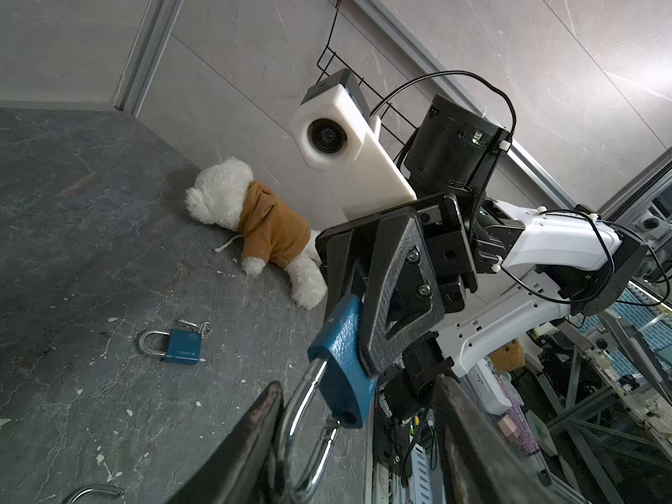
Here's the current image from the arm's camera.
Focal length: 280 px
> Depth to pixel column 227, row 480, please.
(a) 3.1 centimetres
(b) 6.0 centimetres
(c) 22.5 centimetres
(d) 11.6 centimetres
(b) 6.0 centimetres
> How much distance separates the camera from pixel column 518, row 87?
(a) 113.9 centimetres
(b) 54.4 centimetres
(b) 54.4 centimetres
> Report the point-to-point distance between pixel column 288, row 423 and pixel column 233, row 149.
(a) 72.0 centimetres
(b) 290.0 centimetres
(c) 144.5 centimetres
(a) 72.0 centimetres
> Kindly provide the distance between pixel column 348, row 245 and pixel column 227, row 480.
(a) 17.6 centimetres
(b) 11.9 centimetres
(b) 11.9 centimetres
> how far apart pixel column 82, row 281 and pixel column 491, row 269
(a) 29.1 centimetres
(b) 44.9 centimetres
(b) 44.9 centimetres
